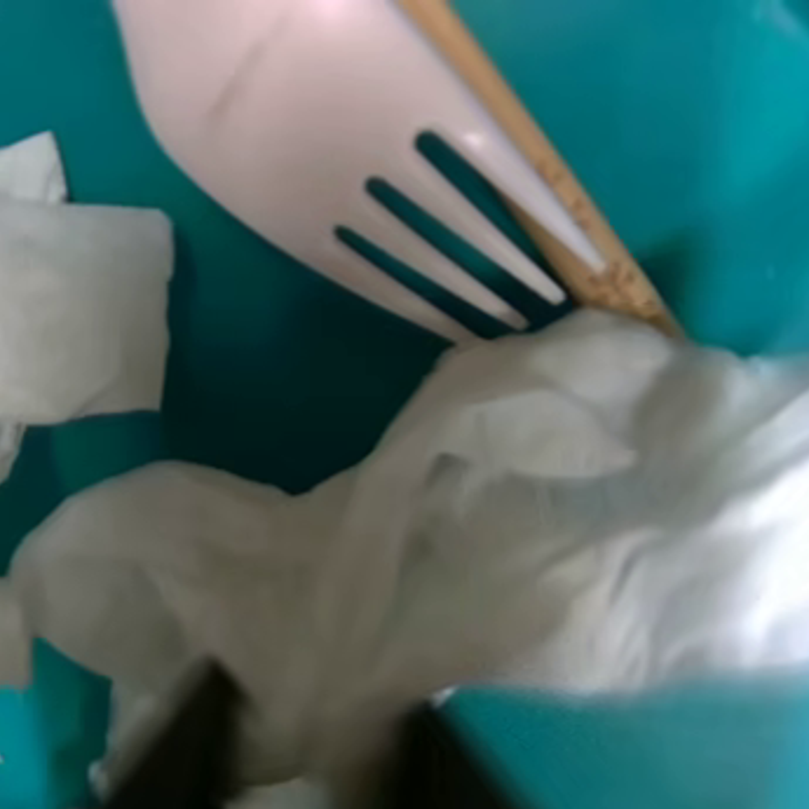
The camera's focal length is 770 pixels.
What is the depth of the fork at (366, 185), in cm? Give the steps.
Physical size ~ 2.6 cm
Edges: (280, 249), (504, 83)
Size in the image = sqrt((504 - 280)**2 + (249 - 83)**2) = 279 px
Depth = focal length * physical size / size in the image = 770 * 2.6 / 279 = 7.2 cm
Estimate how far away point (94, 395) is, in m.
0.082
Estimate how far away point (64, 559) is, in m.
0.086
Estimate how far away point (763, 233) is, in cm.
8.1
